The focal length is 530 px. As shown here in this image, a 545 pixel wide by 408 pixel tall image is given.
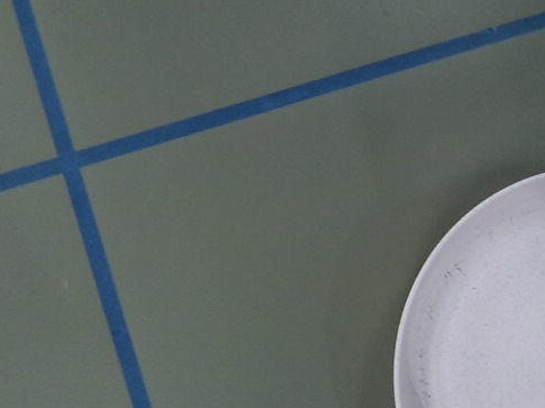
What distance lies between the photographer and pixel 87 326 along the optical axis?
1.006 feet

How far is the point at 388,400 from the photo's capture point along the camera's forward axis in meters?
0.303

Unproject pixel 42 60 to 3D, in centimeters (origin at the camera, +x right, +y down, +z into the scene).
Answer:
(-13.4, -8.4, 32.0)

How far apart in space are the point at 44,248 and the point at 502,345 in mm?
272

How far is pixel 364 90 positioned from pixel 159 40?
0.126 m

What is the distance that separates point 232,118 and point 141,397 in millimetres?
171

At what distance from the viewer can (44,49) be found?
0.321 metres

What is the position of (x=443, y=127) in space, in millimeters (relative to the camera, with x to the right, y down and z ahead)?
(104, -47, 317)

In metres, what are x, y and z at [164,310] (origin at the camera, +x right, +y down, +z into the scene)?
(-0.063, 0.062, 0.308)

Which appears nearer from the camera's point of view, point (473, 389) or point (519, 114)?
point (473, 389)

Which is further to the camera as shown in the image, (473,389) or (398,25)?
(398,25)

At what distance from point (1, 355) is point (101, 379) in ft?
0.189

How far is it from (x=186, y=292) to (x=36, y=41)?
0.171 meters

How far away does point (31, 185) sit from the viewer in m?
0.314

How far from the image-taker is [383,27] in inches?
12.69

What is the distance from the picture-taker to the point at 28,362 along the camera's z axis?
0.305 m

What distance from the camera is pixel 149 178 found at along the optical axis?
31.4 centimetres

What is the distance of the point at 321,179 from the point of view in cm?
31.4

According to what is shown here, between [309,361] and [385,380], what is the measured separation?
0.153 feet

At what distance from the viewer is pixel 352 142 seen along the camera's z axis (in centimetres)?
31.6

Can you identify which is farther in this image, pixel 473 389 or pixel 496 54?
pixel 496 54
